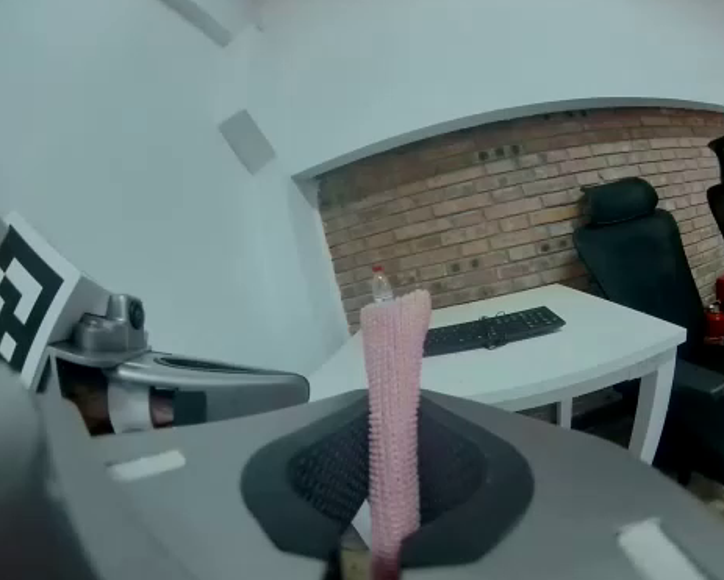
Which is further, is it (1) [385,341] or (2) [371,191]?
(2) [371,191]

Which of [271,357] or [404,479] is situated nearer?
[404,479]

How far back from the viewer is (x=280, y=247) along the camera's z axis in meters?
0.889

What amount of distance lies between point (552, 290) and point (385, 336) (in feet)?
2.889

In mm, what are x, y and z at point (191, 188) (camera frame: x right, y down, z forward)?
(-556, -314, 654)

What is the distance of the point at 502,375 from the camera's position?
35.2cm

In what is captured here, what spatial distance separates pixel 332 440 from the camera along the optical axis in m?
0.068

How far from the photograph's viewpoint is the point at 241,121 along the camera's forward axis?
0.726 m

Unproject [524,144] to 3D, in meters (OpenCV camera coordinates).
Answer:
(0.624, -0.575, 0.697)

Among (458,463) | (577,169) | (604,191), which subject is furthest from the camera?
(577,169)

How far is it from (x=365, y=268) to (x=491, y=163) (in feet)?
2.217

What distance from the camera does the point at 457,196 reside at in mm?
829

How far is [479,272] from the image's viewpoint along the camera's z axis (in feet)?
2.767

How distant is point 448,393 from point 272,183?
92.7cm

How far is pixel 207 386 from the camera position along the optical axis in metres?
0.108

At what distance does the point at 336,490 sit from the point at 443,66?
1.092 meters

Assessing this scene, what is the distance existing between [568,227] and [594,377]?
719mm

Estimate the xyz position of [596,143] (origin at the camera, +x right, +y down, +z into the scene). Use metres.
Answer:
(0.933, -0.601, 0.574)

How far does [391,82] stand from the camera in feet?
2.298

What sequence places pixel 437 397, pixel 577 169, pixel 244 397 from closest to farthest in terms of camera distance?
pixel 437 397 < pixel 244 397 < pixel 577 169

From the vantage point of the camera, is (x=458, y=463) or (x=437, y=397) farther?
(x=437, y=397)

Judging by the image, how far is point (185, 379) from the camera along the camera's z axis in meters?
0.103

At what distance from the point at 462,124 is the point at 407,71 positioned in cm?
29.9
